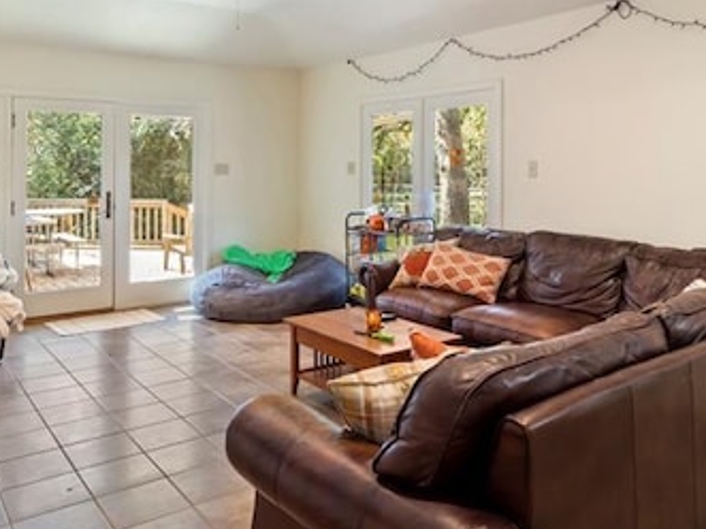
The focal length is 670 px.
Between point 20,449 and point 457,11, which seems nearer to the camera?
point 20,449

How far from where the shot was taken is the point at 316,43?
20.4ft

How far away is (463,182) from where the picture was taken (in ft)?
18.3

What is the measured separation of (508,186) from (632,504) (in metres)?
3.79

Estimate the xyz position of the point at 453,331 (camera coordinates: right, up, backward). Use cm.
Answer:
(64, -42, -429)

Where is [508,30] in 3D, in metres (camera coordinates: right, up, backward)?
(1.21, 1.81, -5.02)

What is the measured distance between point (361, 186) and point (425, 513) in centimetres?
538

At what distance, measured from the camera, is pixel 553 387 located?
151 centimetres

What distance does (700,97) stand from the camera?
389 cm

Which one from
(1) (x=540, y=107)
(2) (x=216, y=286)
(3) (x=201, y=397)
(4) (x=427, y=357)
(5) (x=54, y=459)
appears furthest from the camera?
(2) (x=216, y=286)

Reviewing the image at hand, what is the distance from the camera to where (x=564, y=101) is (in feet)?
15.3

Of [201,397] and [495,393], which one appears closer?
[495,393]

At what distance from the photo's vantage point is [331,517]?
1579 mm

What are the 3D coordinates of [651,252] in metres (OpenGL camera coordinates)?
(1.81, 0.08, -4.02)

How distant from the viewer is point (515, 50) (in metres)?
4.98

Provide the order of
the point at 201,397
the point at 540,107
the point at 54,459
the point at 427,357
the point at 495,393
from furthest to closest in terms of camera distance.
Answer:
1. the point at 540,107
2. the point at 201,397
3. the point at 54,459
4. the point at 427,357
5. the point at 495,393

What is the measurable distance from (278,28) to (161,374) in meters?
3.24

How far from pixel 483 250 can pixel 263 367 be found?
178 cm

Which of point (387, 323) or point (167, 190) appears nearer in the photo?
point (387, 323)

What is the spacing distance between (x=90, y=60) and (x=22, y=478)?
13.9 feet

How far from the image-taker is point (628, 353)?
174 centimetres

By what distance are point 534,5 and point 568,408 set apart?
3.85 meters

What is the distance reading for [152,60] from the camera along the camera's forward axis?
20.8ft
